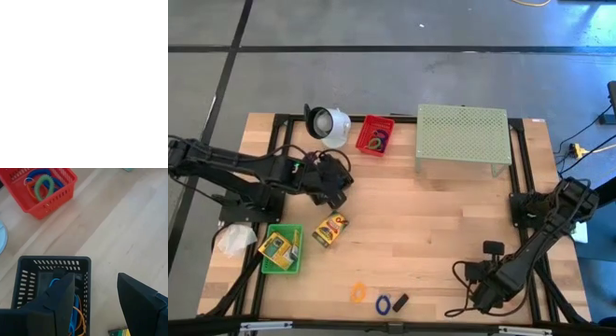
Compared with the fingertips, the black basket seen at (x=25, y=285) sits off to the side by 10.1 cm left.
In the pointing direction, the distance still to close between the jaws and the black basket seen at (x=25, y=285) is 11.3 cm.
